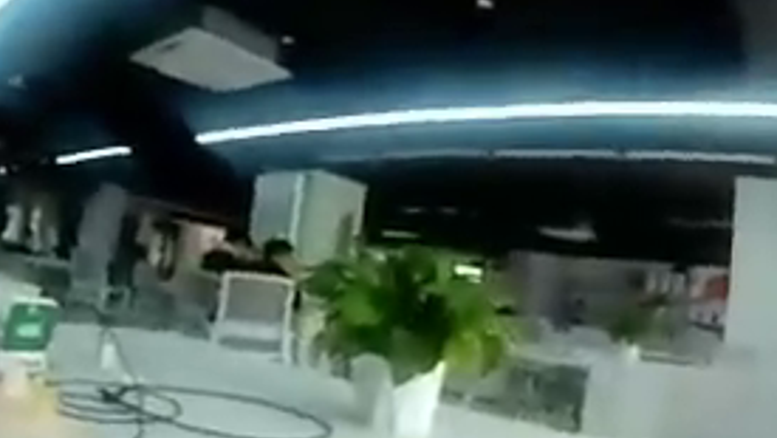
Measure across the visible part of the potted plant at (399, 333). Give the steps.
Physical size ≈ 24.9 cm
Opposite edges: (349, 364), (482, 283)
Size in pixels = √((482 - 349)² + (364 - 283)²) = 156 px
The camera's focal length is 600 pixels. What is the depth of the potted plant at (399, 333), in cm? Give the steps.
Depth = focal length · physical size / size in pixels = 600 · 24.9 / 156 = 95.8 cm
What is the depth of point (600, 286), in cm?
486.0
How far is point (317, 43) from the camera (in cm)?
367.3
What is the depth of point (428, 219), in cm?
521.9
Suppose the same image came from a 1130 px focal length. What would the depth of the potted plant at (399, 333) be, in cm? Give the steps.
Depth = focal length · physical size / size in pixels = 1130 · 24.9 / 156 = 180.4 cm
